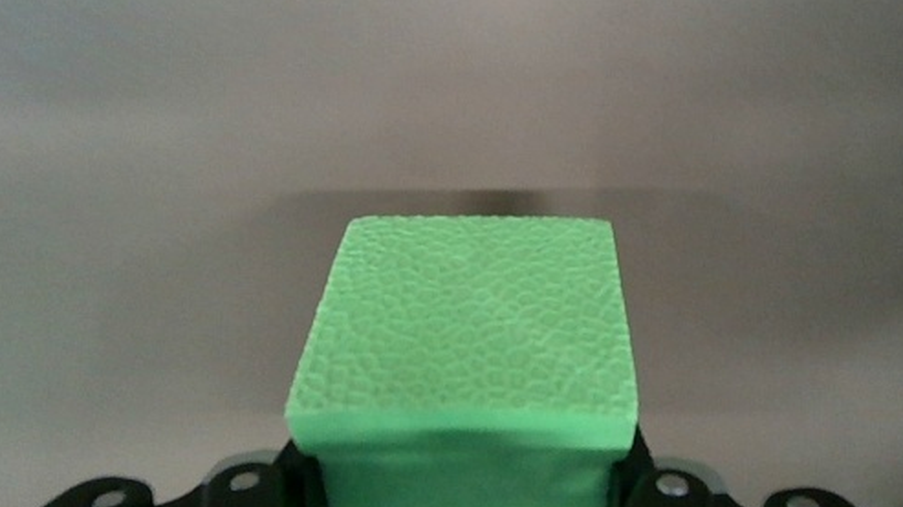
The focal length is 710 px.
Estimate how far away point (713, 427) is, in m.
0.241
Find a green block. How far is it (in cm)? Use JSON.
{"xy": [466, 398], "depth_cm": 12.0}
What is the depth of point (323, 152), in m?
0.196
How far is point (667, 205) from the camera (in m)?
0.204
